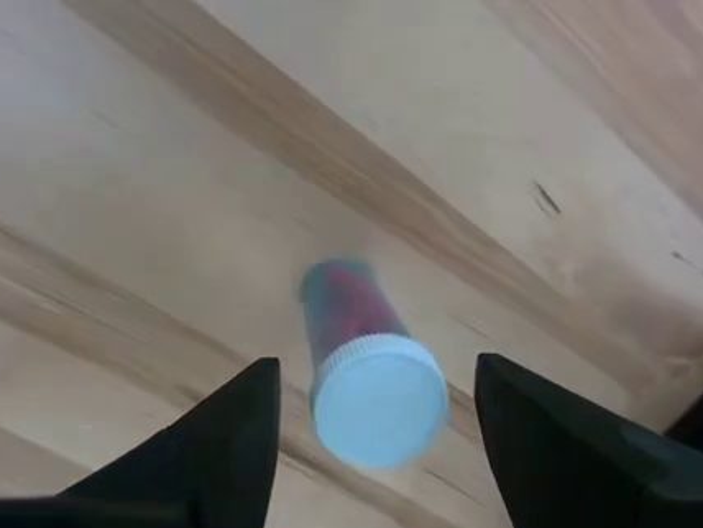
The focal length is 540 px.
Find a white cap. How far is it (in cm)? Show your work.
Location: (380, 392)
Opposite edges: (312, 401), (447, 401)
Size in the image = 447 - 312 = 135 px
Actual size ≈ 2.4 cm
Depth = focal length × actual size / size in the image = 540 × 2.4 / 135 = 9.6 cm
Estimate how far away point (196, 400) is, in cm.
16.8
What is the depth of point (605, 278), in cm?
16.8
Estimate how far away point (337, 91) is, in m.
0.14
